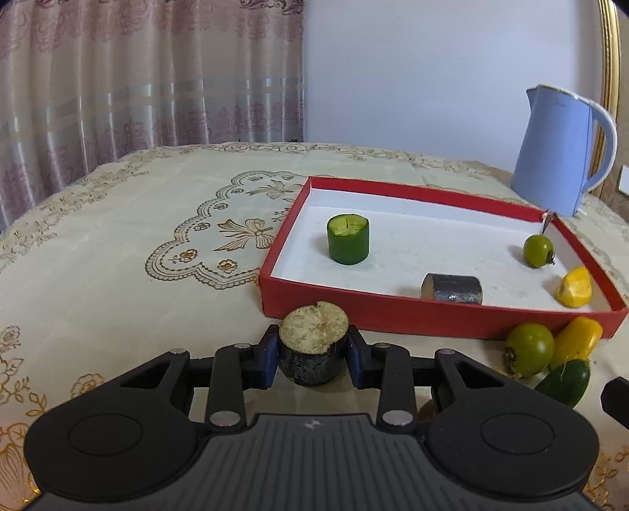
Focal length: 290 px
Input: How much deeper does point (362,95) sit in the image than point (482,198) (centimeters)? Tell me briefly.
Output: From the camera, point (362,95) is more distant than point (482,198) by 79.5 cm.
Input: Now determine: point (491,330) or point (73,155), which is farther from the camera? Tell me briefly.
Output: Between point (491,330) and point (73,155), the one lying at greater depth is point (73,155).
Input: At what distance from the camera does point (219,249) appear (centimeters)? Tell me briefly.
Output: In camera coordinates, point (219,249) has a depth of 25.3 cm.
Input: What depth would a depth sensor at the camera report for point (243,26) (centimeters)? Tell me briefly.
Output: The range from the camera to point (243,26) is 84.1 cm.
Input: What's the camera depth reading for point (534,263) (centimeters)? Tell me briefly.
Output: Looking through the camera, point (534,263) is about 23.5 cm away.
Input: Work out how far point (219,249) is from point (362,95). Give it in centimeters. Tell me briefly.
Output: The distance from point (219,249) to point (362,95) is 112.5 cm.
